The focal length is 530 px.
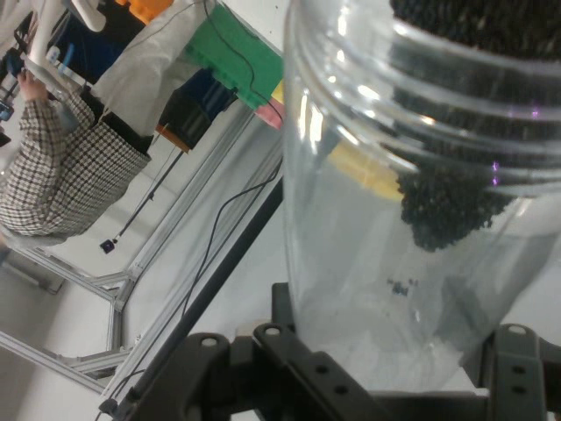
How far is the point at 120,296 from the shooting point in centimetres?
281.2

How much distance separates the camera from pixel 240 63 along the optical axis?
2.113 m

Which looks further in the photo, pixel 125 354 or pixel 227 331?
pixel 125 354

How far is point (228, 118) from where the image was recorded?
3350 millimetres

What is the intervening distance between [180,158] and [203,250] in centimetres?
106.2

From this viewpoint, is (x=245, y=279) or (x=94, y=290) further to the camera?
(x=94, y=290)

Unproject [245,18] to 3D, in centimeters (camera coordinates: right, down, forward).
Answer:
(-4.1, -22.8, 63.3)

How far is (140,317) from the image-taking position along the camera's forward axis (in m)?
2.470

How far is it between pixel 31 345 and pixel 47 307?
2336 mm

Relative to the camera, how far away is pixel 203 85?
8.288 feet

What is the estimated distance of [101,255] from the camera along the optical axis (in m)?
3.050

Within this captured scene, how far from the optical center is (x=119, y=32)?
7.795 ft

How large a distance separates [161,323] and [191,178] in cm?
130.0

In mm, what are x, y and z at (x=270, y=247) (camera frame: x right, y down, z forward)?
(-34, 124, 1754)

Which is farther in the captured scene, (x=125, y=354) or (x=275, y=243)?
(x=125, y=354)

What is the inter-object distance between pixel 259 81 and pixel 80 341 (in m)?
1.722

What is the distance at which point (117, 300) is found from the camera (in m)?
2.787

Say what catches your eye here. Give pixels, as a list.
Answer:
- jar (412,220)
